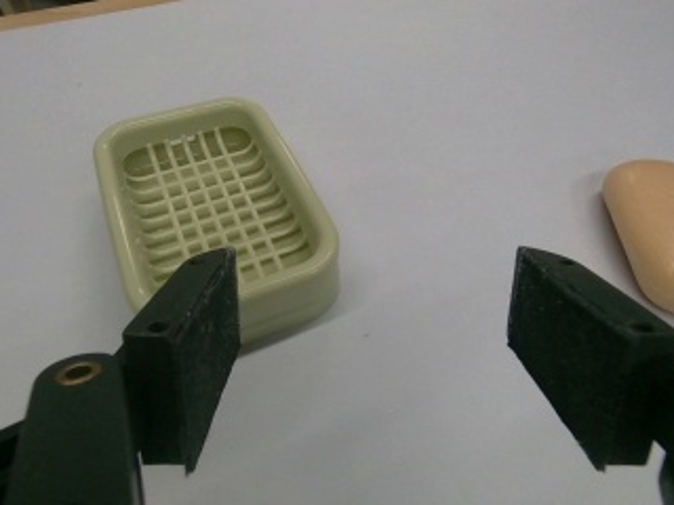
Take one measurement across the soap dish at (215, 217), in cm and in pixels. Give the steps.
Real span: about 8.4 cm
Edge pixels: (115, 253), (319, 199)
Span in the image = sqrt((319 - 115)^2 + (253 - 199)^2) = 211 px
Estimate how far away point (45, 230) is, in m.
0.22
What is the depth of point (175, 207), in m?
0.22
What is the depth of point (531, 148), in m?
0.27
